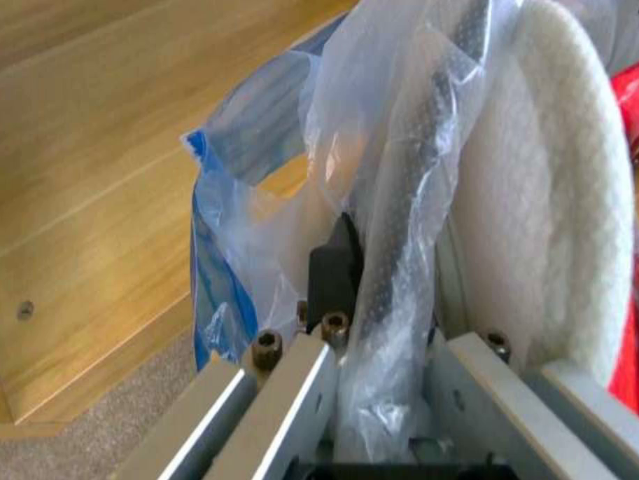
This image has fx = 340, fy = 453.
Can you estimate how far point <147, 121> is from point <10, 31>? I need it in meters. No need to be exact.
0.19 m.
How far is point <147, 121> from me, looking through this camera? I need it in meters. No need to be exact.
0.40 m.
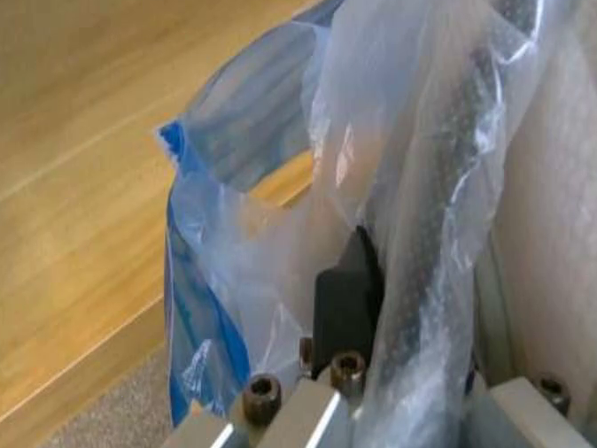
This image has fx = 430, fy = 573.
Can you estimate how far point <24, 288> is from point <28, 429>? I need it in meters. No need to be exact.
0.08 m.
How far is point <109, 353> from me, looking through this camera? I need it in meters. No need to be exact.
0.35 m.
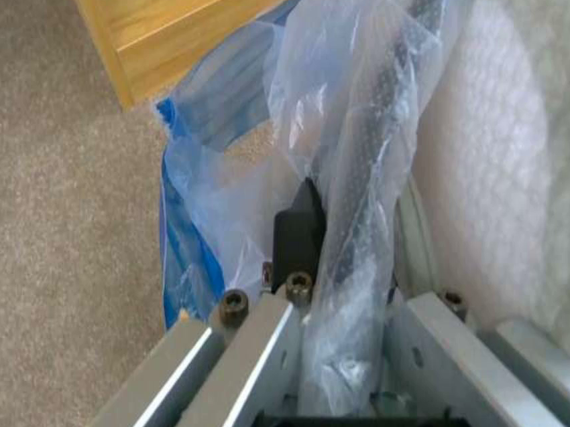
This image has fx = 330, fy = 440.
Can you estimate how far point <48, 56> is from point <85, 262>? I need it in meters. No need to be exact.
0.23 m.
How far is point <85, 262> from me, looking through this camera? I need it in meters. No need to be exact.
0.40 m.
